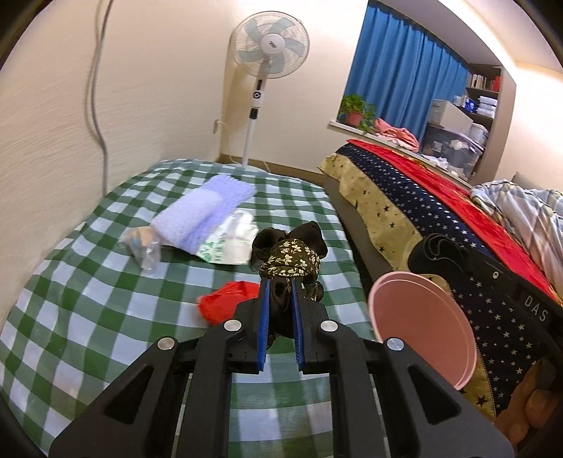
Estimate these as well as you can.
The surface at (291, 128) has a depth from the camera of 142.5 cm.
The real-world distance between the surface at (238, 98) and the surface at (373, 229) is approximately 125.2 cm.
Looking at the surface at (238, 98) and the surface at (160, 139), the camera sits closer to the surface at (160, 139).
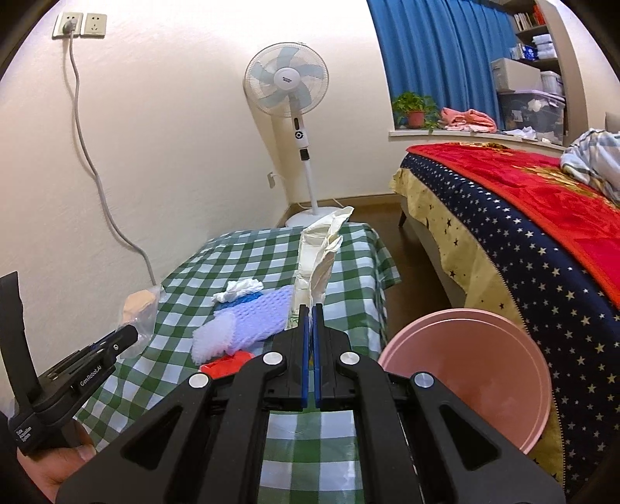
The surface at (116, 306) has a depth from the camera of 35.7 cm.
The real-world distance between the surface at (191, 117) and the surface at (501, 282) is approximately 90.6 cm.
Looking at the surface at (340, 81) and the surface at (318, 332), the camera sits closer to the surface at (318, 332).
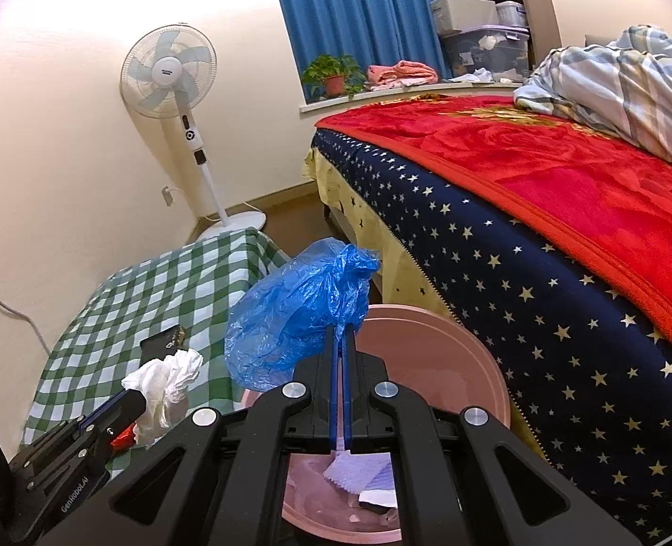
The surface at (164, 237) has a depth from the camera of 107.7 cm.
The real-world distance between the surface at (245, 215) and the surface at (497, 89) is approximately 183.3 cm.
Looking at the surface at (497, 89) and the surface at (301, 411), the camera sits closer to the surface at (301, 411).
